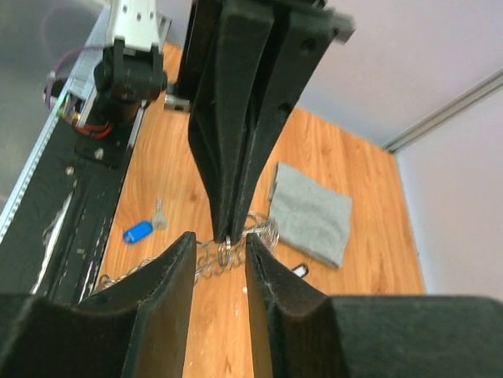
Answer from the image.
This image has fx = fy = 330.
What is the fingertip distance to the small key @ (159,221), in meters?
~0.367 meters
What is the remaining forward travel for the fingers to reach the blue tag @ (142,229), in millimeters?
~192 millimeters
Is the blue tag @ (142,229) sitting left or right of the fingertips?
left
